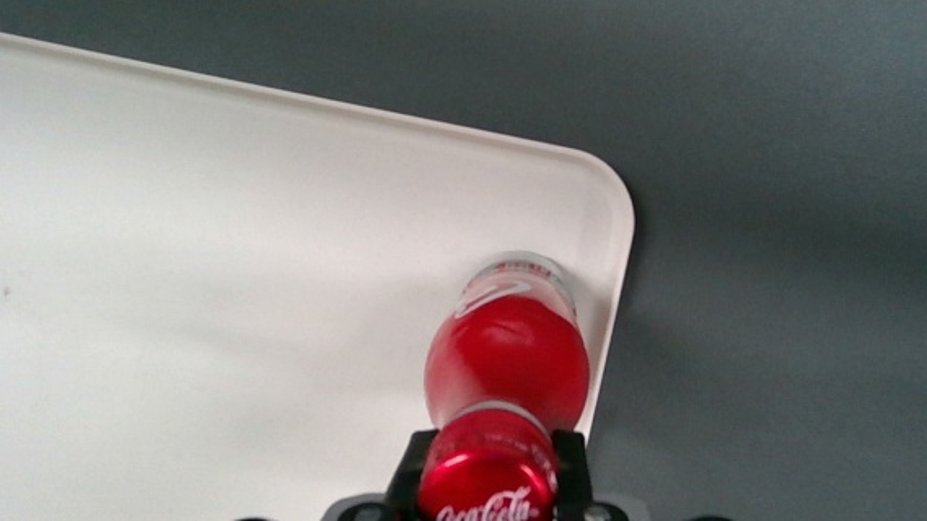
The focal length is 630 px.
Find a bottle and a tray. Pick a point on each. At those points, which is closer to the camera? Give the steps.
Bottle: at (509, 365), depth ≈ 17.1 cm
Tray: at (237, 259), depth ≈ 31.2 cm
Comparison: 17.1 < 31.2
Answer: bottle
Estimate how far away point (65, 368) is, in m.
0.315
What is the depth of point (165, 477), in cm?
31.3
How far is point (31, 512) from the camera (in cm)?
31.6
